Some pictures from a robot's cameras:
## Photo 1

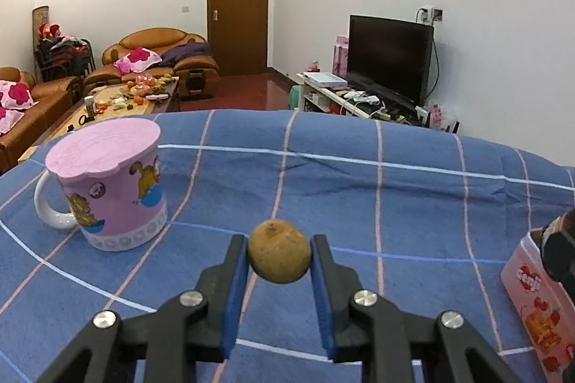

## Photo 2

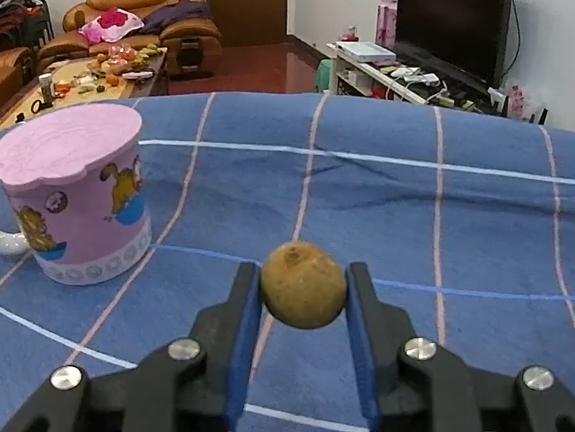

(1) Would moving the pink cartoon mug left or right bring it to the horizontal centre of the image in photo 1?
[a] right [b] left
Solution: a
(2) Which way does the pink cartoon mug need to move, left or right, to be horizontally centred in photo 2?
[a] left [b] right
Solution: b
